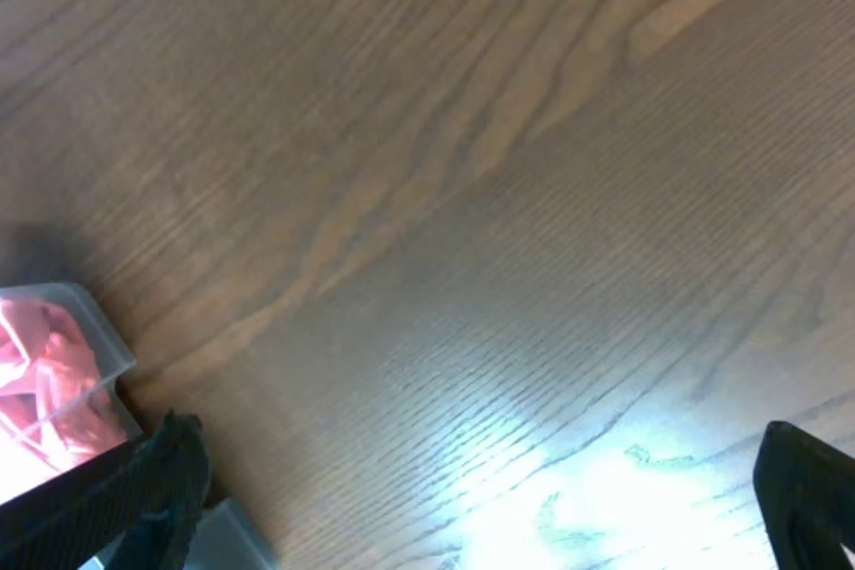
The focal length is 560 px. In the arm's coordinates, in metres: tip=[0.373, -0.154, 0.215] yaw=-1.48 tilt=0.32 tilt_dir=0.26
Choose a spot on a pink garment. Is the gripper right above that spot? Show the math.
Pink garment: at (17, 371)
Spot straight below the gripper: (506, 278)
Error right in the image ~ -0.246 m
Error up in the image ~ -0.041 m
Image right, in the arm's axes = (cos(yaw), sin(yaw)) = (cos(-1.48), sin(-1.48)) = (0.091, -0.996)
Image up, in the arm's axes = (-sin(yaw), cos(yaw)) = (0.996, 0.091)
Move = error right * image right + error up * image up = -0.246 * (0.091, -0.996) + (-0.041) * (0.996, 0.091) = (-0.063, 0.241) m
New position = tip + move = (0.373, -0.154) + (-0.063, 0.241) = (0.310, 0.087) m
Length of the move = sqrt((-0.063)**2 + 0.241**2) = 0.249 m
Lined up (within 0.02 m)? 0.249 >= 0.02, so no
